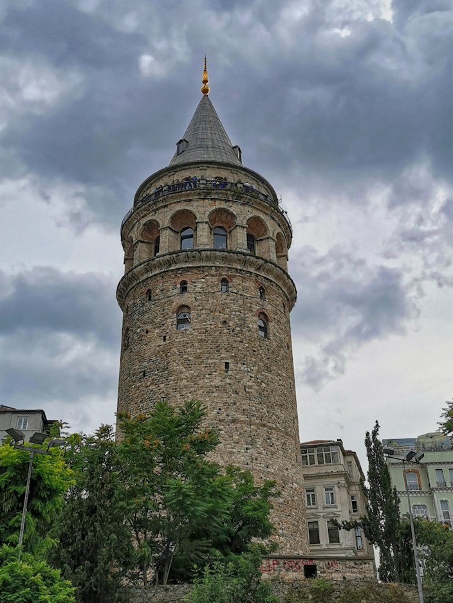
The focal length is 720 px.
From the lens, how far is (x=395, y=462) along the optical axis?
5728 centimetres

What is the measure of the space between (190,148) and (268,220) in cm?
641

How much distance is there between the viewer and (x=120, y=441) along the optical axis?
26.4 m

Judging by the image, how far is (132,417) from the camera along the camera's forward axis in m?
30.2

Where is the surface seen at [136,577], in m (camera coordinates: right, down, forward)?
(-2.90, 8.89, 23.94)

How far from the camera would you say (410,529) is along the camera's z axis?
28.5 metres

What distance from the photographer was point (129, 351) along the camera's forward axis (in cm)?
3407

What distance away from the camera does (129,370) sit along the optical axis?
33.4 meters

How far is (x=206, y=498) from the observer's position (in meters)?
23.5

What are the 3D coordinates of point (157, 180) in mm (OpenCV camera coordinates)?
(-3634, -6430, 38028)

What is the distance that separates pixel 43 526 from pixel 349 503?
30517mm

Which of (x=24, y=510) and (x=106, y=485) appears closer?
(x=24, y=510)

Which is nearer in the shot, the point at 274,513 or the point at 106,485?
the point at 106,485

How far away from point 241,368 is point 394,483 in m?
29.3

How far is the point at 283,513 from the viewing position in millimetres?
30113

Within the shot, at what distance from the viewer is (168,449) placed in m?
25.0

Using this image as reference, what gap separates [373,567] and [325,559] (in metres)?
1.64

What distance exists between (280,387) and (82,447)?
11.4m

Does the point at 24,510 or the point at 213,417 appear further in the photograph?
the point at 213,417

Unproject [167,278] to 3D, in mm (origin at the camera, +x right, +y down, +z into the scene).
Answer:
(-2782, -1087, 34153)

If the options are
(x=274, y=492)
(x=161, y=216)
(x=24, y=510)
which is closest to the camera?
(x=24, y=510)

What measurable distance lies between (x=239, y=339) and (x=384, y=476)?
27.7 ft

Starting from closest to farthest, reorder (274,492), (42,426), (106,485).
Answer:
(106,485)
(274,492)
(42,426)
